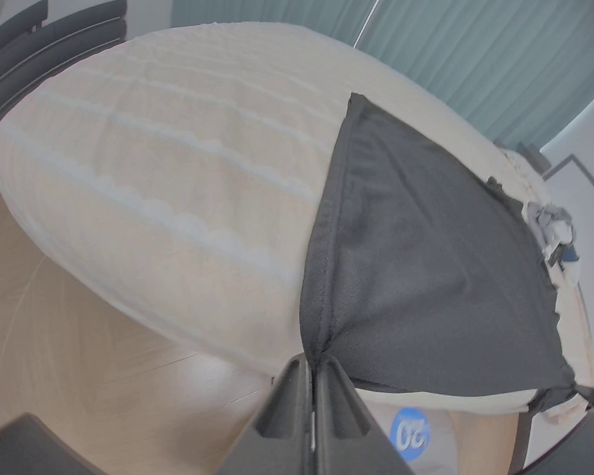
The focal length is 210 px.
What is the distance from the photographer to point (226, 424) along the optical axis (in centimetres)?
37.9

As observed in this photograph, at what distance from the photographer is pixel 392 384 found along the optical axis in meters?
0.114

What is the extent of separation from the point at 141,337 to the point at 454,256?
0.649 m

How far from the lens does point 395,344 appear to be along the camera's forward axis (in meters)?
0.128

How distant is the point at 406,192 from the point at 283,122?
0.165m

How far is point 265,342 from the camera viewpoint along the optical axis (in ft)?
0.396

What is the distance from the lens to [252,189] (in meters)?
0.162

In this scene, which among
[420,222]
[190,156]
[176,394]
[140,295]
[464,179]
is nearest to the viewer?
[140,295]

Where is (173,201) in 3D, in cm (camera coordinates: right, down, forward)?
(-8.9, -2.7, 13.7)

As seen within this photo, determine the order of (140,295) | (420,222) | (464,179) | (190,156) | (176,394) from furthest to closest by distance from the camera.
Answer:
(176,394), (464,179), (420,222), (190,156), (140,295)

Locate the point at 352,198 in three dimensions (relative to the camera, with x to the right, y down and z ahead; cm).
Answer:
(5.0, -3.6, 18.4)

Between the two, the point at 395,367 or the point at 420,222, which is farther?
the point at 420,222

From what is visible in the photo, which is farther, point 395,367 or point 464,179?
point 464,179

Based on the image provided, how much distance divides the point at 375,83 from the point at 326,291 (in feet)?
2.040

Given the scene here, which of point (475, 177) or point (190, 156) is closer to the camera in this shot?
point (190, 156)

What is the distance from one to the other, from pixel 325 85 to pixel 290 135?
0.704 ft

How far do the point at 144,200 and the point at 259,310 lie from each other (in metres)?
0.114

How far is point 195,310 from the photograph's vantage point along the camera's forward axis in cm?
11.7

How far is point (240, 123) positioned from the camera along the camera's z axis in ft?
0.658

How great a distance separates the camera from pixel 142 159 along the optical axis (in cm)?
14.5

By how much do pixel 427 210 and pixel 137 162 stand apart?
299 mm

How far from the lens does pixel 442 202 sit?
0.800 ft

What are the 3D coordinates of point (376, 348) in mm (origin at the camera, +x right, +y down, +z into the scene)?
(53, 75, 123)
